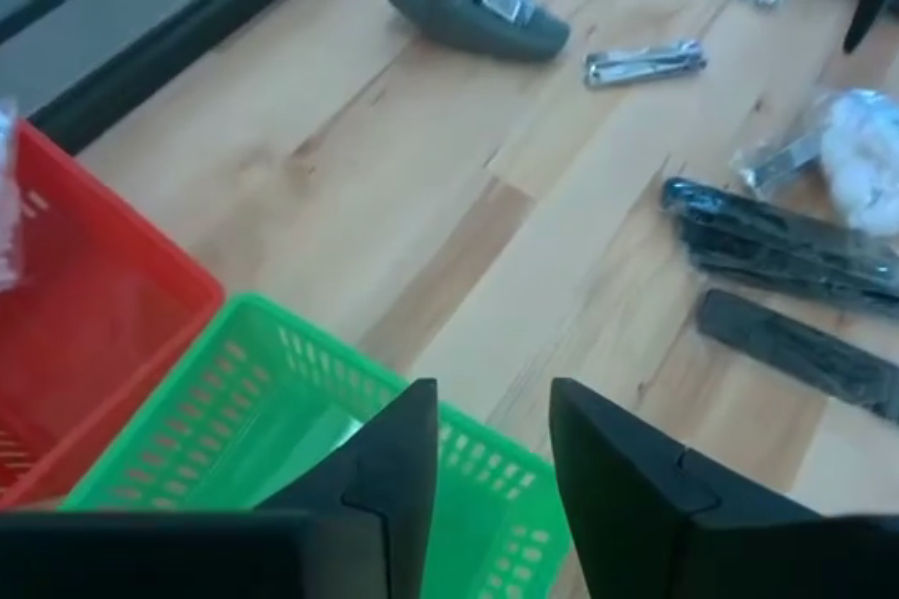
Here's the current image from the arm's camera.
Where should a robot be, right or left of the green bin at x=270, y=391, to push it away from the side edge of the picture it's nearest?
Answer:
Left.
Rotating the image by a half turn, which half holds the green bin at x=270, y=391, left or right?
Answer:
Right.
